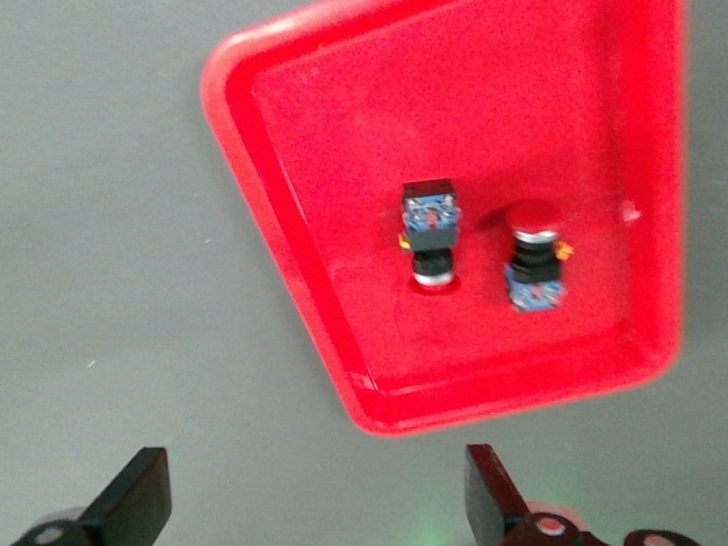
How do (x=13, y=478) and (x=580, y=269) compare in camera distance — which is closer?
(x=580, y=269)

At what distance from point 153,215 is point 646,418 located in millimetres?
457

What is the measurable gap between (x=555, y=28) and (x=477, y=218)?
0.411 feet

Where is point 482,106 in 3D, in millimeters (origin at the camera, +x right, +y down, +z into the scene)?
(74, -104, 323)

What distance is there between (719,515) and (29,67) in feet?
2.425

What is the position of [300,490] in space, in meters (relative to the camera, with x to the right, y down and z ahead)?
(-0.066, 0.227, 0.520)

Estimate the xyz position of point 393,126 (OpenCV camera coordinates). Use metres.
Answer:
(0.019, -0.094, 0.329)

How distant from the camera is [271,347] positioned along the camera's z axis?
422 mm

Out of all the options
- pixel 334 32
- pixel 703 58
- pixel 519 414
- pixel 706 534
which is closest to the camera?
pixel 334 32

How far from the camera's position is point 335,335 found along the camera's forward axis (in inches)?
15.53

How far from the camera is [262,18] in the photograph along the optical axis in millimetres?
297

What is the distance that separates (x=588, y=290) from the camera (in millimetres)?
394

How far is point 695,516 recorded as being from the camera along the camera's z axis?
0.542m

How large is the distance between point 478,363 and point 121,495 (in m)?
0.351

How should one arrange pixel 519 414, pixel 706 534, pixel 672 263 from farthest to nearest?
pixel 706 534, pixel 519 414, pixel 672 263

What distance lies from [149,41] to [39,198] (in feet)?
0.469

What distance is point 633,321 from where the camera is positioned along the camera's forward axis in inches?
16.04

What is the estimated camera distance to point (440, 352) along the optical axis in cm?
42.6

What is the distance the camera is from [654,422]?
0.467m

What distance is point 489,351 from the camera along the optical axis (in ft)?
1.395

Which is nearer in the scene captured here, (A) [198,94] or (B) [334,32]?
(B) [334,32]

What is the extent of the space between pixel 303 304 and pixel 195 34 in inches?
7.34

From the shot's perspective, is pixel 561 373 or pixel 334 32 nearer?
pixel 334 32
